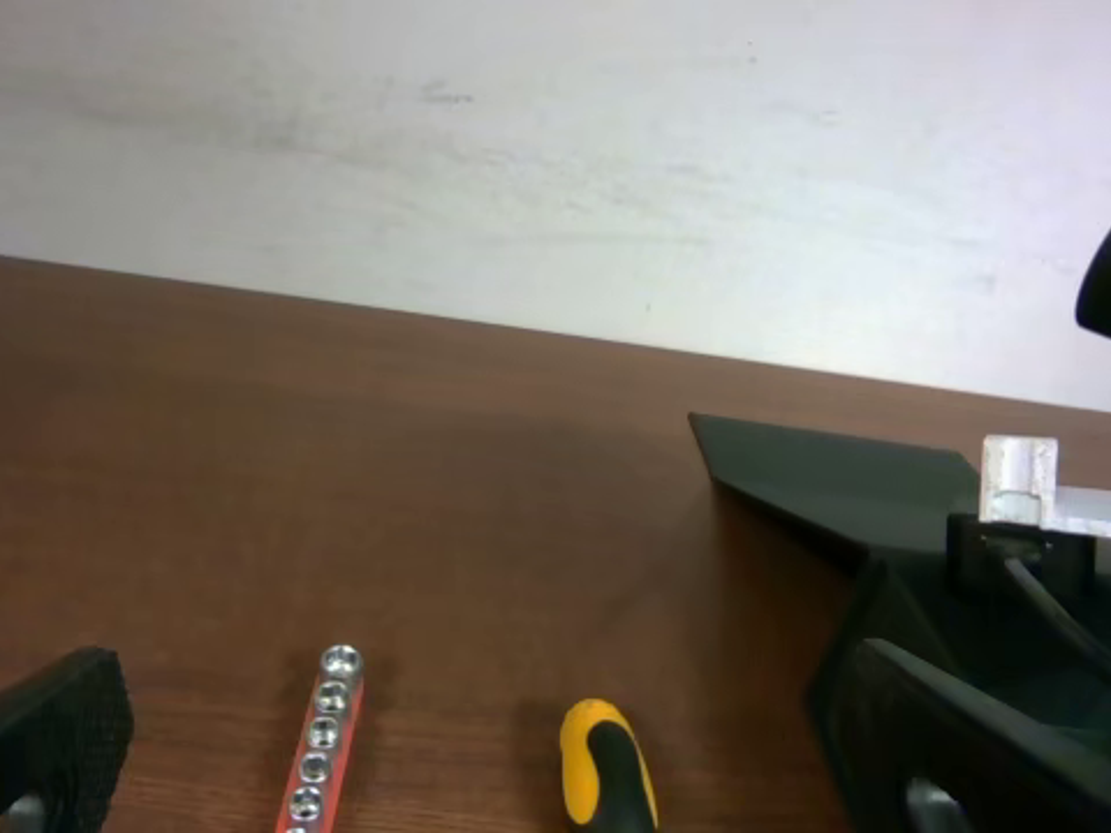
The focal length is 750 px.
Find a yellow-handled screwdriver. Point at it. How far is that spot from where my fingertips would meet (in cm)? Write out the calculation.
Where the fingertips would meet: at (481, 684), depth ≈ 9.5 cm
Yellow-handled screwdriver: at (607, 776), depth ≈ 24.3 cm
Ahead = object depth - fingertip depth = 24.3 - 9.5 = 14.8 cm
Right of the fingertips ≈ 3.9 cm
Down from the fingertips ≈ 8.2 cm
Straight-line distance = √(ahead² + right² + down²) = √(14.8² + 3.9² + 8.2²) = 17.4 cm
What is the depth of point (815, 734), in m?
0.310
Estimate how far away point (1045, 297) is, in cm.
61.6
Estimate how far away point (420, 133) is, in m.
0.559
